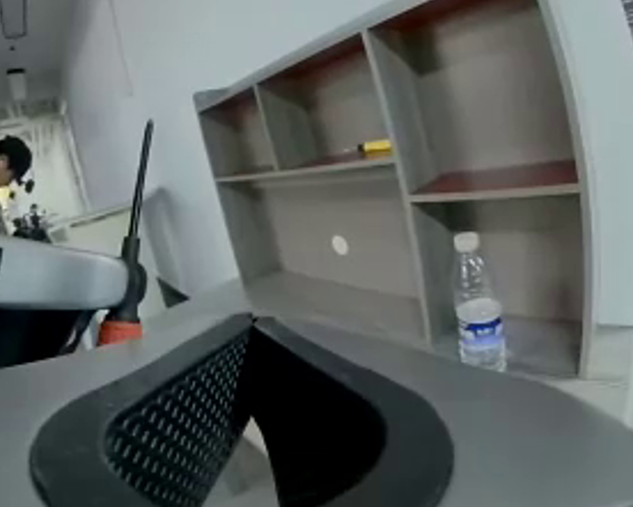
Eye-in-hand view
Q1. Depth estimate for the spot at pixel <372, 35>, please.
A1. 0.447 metres

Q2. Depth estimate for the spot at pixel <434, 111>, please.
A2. 0.554 metres

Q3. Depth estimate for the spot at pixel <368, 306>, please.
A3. 0.798 metres

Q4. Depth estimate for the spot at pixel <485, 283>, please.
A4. 0.460 metres

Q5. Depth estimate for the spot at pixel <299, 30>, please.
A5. 0.677 metres

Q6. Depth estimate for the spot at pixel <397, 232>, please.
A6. 0.734 metres

